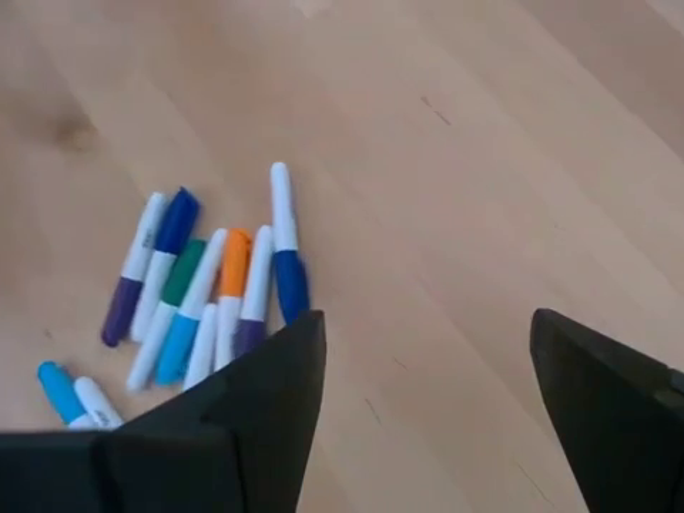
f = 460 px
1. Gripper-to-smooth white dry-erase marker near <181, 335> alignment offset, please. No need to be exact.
left by 0.12 m, down by 0.07 m
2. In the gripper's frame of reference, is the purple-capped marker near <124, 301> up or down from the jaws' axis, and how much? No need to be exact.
down by 0.06 m
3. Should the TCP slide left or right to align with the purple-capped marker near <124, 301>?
left
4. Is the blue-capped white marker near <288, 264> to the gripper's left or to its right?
left
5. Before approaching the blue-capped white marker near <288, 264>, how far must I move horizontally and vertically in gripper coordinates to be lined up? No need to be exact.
left by 0.07 m, down by 0.03 m
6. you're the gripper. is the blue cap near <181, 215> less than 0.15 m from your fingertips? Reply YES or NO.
NO
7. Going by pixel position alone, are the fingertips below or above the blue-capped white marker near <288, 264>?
below
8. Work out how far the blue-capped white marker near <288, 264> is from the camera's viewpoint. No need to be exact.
approximately 0.24 m
